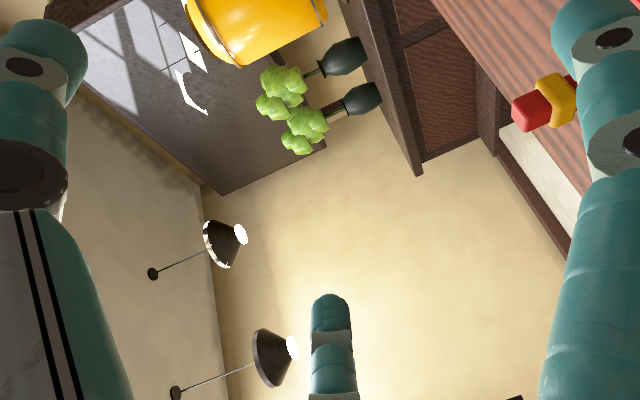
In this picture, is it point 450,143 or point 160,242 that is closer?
point 450,143

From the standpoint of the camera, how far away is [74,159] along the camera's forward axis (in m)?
3.273

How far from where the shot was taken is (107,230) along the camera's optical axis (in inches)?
129.26

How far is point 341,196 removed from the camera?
442.4cm

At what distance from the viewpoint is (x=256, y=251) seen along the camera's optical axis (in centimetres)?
449.8

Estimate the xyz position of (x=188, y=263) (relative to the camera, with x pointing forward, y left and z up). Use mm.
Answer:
(4217, 1387, -670)

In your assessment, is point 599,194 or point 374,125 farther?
point 374,125

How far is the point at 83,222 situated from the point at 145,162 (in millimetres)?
1324

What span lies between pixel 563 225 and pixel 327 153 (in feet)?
8.284

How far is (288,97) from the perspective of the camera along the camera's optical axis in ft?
9.490

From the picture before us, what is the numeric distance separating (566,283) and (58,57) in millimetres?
116

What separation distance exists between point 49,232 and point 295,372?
4.030 metres

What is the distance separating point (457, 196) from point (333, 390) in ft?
13.293

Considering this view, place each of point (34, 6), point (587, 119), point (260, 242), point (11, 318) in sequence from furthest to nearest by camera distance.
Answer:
point (260, 242) > point (34, 6) > point (587, 119) > point (11, 318)

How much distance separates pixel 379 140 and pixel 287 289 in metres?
1.952

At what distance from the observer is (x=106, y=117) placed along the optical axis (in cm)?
394.5

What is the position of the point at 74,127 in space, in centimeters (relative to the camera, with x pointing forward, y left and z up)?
(344.0, 211.1, 62.4)

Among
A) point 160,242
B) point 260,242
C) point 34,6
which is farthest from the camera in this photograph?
point 260,242

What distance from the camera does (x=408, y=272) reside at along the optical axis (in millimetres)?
3793

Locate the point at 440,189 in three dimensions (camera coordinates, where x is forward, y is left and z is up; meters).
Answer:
(4.050, -1.220, 0.106)

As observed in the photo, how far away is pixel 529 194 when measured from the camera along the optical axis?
3569 mm

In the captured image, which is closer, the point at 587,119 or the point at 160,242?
the point at 587,119

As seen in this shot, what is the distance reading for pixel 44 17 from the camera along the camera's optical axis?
2.902 metres
